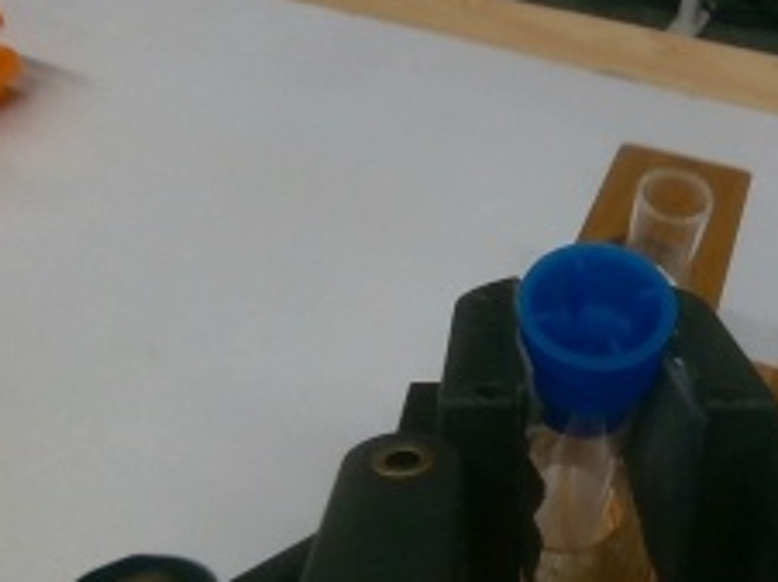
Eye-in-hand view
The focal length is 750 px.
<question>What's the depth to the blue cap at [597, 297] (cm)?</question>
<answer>9.6 centimeters</answer>
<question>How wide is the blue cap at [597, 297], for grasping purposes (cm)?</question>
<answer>1.7 centimeters</answer>
